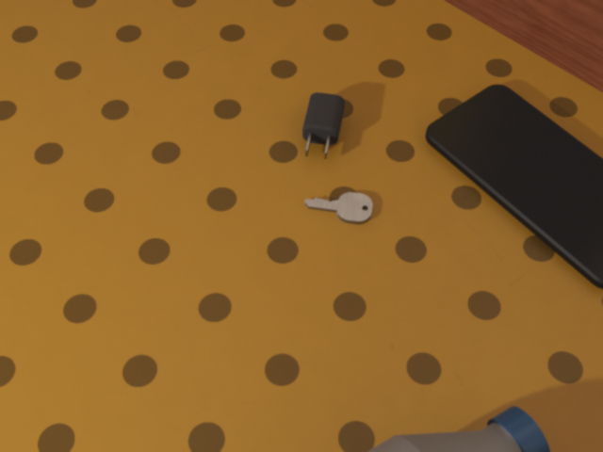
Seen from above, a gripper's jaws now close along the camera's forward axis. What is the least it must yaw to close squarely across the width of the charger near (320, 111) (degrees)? 80°.
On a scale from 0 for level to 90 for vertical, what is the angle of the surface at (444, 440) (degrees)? 45°.
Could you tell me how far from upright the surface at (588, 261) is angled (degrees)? 89°.
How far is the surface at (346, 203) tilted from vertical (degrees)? 90°.
